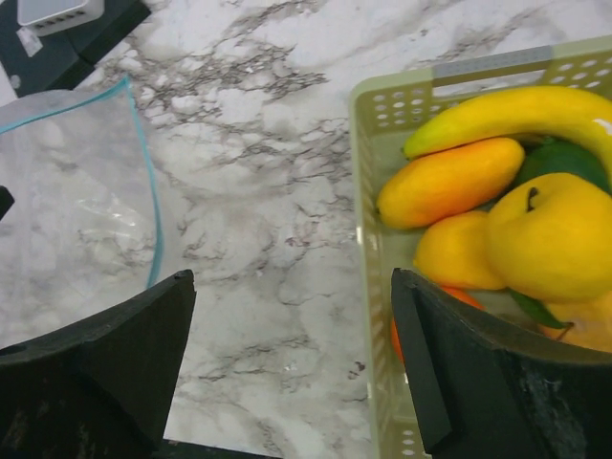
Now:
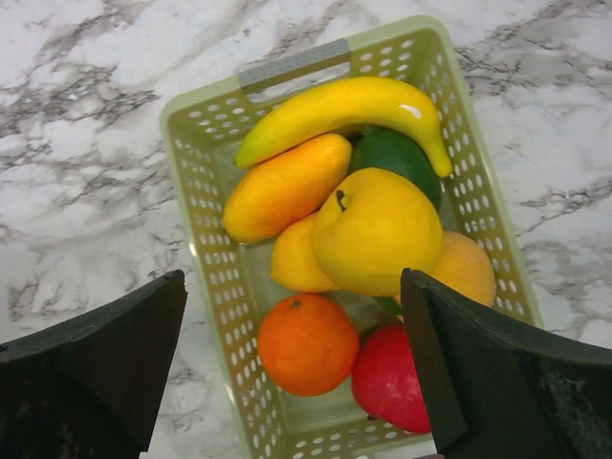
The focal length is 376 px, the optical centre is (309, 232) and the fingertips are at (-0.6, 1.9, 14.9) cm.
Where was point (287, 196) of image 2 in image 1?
[451, 189]
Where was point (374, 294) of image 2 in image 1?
[547, 296]
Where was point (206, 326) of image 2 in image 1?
[331, 299]
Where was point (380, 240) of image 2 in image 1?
[579, 242]
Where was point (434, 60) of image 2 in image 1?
out of view
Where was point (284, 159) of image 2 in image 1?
[453, 154]
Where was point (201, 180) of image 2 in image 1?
[365, 162]
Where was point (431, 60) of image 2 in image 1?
out of view
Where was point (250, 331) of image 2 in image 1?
[379, 312]
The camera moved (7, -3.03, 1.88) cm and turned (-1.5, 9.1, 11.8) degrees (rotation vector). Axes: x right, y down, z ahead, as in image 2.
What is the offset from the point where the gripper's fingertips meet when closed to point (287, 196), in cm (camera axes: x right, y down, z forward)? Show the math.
Same point in image 1: (451, 189)
Lens distortion: small
With the camera's turn undone = (451, 189) rotated by (1.5, -9.1, -11.8) degrees = (375, 160)
Shift in x = 375 - 287 = 88 px
Pixels from centre = 375 - 309 = 66 px
Depth = (focal length * move right - pixels from centre * move ahead) / shift = (376 * 7 - 66 * 1.88) / 88 = (2632 - 124.08) / 88 = 2507.92 / 88 = 28.5 cm
Right of the camera = (x - centre x) * depth / focal length = (287 - 309) * 28.5 / 376 = -1.7 cm
Down from the camera = (y - centre y) * depth / focal length = (196 - 232) * 28.5 / 376 = -2.7 cm
From the fingertips = (right, down, depth) - fingertips = (-1.7, -2.7, 28.5) - (-0.6, 1.9, 14.9) = (-1.1, -4.6, 13.6) cm
Between the fingers? no
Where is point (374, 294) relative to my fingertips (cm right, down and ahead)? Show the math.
Same point in image 1: (547, 296)
Lens distortion: small
With the camera's turn undone = (547, 296) rotated by (1.5, -9.1, -11.8) degrees = (476, 241)
Shift in x = 476 - 374 = 102 px
Pixels from centre = 476 - 309 = 167 px
Depth = (focal length * move right - pixels from centre * move ahead) / shift = (376 * 7 - 167 * 1.88) / 102 = (2632 - 313.96) / 102 = 2318.04 / 102 = 22.7 cm
Right of the camera = (x - centre x) * depth / focal length = (374 - 309) * 22.7 / 376 = 3.9 cm
Down from the camera = (y - centre y) * depth / focal length = (294 - 232) * 22.7 / 376 = 3.7 cm
From the fingertips = (right, down, depth) - fingertips = (3.9, 3.7, 22.7) - (-0.6, 1.9, 14.9) = (4.5, 1.8, 7.8) cm
Between the fingers? no
